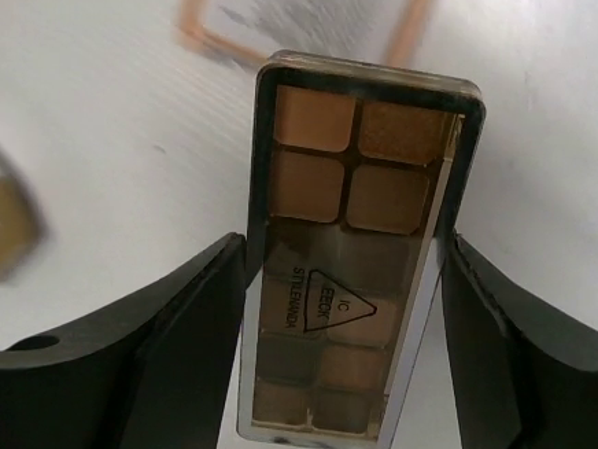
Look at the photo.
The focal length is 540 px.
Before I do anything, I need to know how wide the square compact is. The square compact has a width of 5.1cm.
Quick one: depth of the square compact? The z-distance from the camera to the square compact is 12.8cm.
